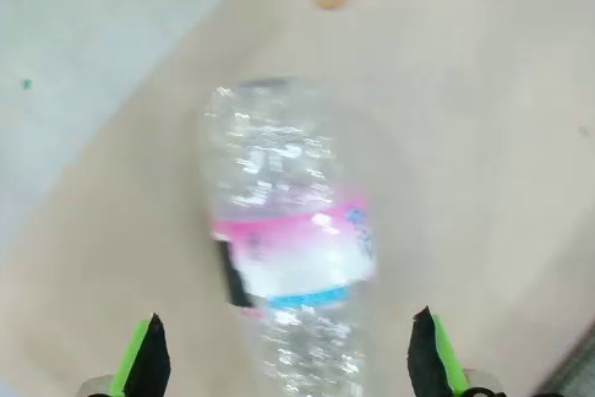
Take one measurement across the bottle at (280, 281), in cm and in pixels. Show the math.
Real size ≈ 5.3 cm
Endpoints: (228, 291), (374, 264)
Size in the image = √((374 − 228)² + (291 − 264)²) = 148 px
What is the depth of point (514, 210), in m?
0.202
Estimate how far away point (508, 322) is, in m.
0.212
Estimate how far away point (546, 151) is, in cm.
19.7
